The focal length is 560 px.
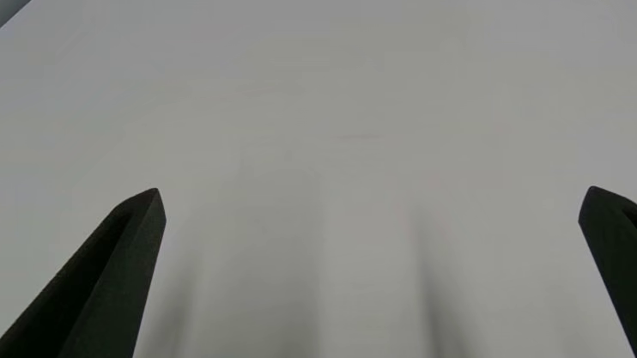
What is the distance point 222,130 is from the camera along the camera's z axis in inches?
12.78

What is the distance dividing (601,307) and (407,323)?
0.081 metres

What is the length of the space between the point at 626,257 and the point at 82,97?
1.093 feet

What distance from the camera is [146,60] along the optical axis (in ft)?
1.308

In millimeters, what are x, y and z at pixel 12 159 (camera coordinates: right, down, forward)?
(-163, -10, 303)

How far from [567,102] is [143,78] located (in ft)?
0.904

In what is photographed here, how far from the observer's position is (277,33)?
0.435 metres

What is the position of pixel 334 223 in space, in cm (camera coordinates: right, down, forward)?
(0.8, 2.1, 26.0)

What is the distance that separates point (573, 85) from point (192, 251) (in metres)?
0.275

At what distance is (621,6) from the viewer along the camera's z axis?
0.486 meters

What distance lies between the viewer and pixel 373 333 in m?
0.209

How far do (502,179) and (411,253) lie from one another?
0.254 feet

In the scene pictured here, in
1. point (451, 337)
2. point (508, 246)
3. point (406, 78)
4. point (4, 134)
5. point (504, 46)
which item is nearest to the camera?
point (451, 337)

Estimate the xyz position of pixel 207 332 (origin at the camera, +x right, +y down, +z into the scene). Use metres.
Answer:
(-0.043, 0.059, 0.210)

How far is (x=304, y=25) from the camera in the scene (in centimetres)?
44.7

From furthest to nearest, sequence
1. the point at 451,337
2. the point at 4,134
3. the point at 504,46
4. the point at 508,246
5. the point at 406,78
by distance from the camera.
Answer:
the point at 504,46 > the point at 406,78 > the point at 4,134 > the point at 508,246 > the point at 451,337

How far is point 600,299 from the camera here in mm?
221

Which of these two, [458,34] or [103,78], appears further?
[458,34]

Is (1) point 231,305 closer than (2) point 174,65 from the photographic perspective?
Yes

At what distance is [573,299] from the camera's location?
22.1 centimetres

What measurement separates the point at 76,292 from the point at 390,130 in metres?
0.251

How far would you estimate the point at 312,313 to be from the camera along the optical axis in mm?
217

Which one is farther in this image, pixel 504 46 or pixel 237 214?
pixel 504 46
